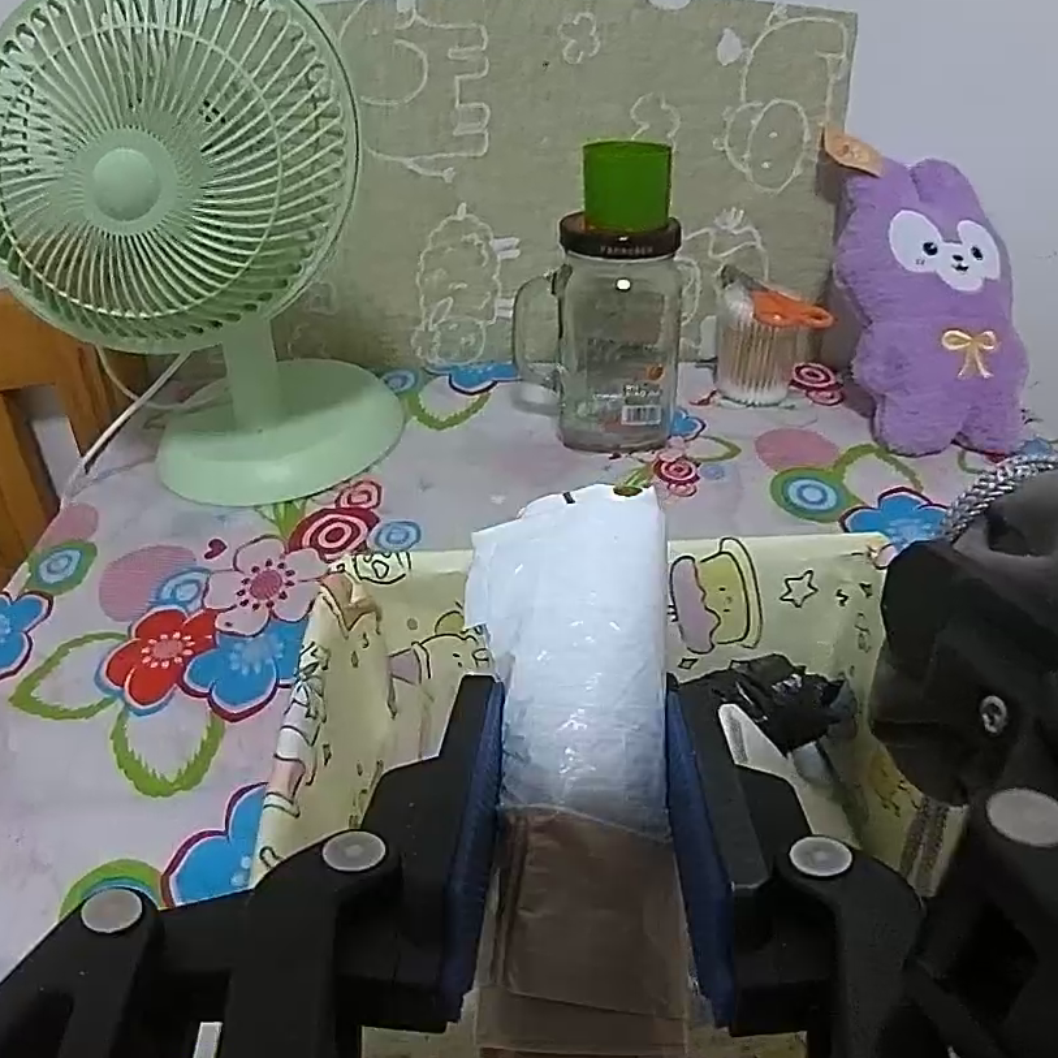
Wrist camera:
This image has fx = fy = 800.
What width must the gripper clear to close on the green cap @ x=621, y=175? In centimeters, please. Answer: roughly 4.9 centimeters
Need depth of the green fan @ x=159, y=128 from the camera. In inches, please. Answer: Maybe 11.8 inches.
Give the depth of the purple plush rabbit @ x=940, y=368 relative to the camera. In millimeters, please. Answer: That's 490 millimeters.
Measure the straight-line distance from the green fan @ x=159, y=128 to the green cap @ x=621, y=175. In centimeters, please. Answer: My estimate is 25.1 centimeters.
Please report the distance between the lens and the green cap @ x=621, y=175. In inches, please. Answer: Its depth is about 16.9 inches.
